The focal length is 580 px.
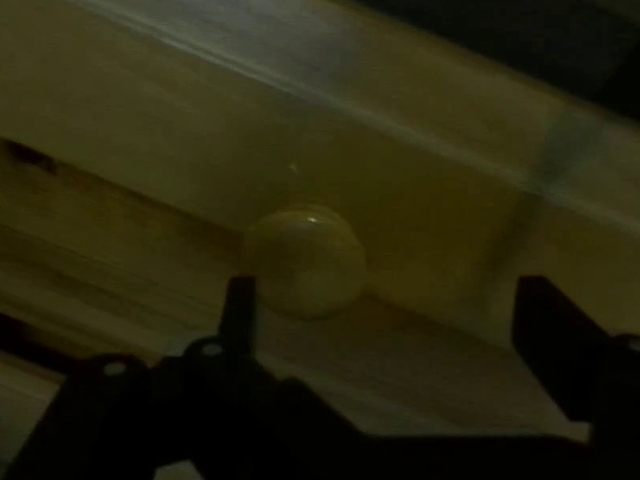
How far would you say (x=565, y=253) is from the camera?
0.674 ft

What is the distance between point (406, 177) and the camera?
0.196m

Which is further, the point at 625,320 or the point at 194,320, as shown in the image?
the point at 194,320

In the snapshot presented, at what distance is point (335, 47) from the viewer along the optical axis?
0.177 metres

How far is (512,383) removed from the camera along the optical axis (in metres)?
0.261

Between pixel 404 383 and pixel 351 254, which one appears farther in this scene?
pixel 404 383

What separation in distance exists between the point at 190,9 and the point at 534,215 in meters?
0.129

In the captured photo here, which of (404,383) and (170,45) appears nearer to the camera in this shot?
(170,45)

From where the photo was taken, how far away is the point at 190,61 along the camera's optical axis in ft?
0.595

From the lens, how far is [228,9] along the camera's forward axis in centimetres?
17.4

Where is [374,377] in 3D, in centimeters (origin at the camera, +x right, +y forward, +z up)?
(2.5, 26.9, -6.3)

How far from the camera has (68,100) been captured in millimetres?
194

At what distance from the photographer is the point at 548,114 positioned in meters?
0.183

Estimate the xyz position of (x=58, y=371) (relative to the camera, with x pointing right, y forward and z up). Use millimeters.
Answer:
(-241, 526, -121)

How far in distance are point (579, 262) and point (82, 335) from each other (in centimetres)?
41.1

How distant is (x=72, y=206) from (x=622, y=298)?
207mm

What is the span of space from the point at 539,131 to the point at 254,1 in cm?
9.6

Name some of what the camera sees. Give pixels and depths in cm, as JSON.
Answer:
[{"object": "wooden knob", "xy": [309, 262], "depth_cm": 20.1}]
